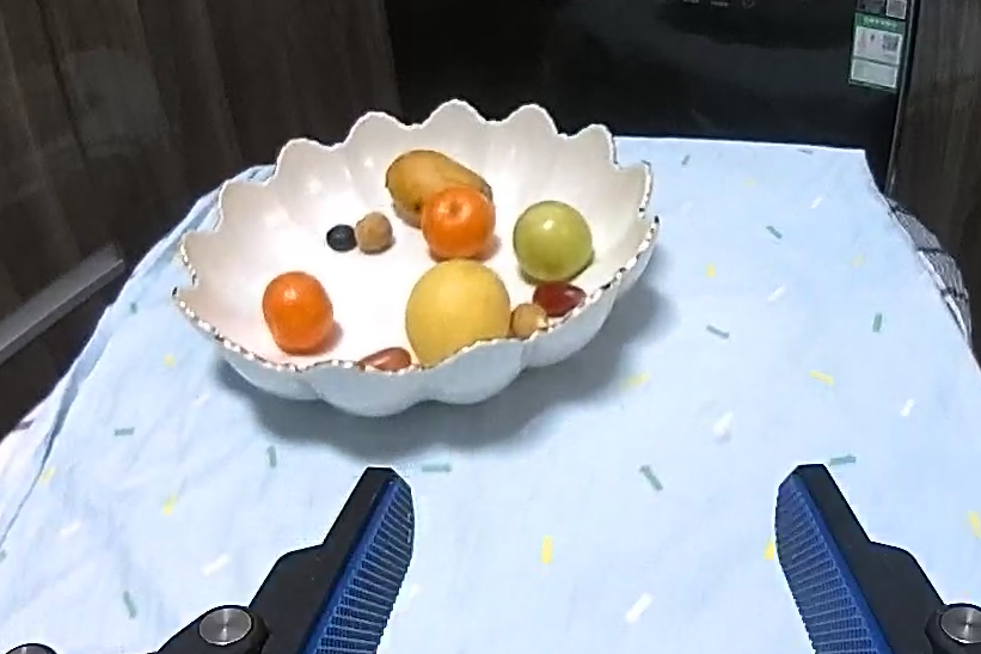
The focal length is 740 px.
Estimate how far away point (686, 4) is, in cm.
63.4
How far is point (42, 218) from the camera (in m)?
0.540
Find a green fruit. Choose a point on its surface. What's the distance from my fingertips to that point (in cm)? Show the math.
Where the fingertips would meet: pixel (598, 490), depth ~ 12.9 cm
Green fruit: pixel (552, 236), depth ~ 42.6 cm
Ahead = object depth - fingertip depth = 42.6 - 12.9 = 29.7 cm
Right of the fingertips ~ -2.4 cm
Down from the fingertips ~ -6.6 cm
Straight-line distance = sqrt(ahead**2 + right**2 + down**2) = sqrt(29.7**2 + (-2.4)**2 + (-6.6)**2) = 30.5 cm
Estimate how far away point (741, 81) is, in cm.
65.2
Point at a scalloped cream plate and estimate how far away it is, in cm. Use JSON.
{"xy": [267, 225], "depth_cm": 45.6}
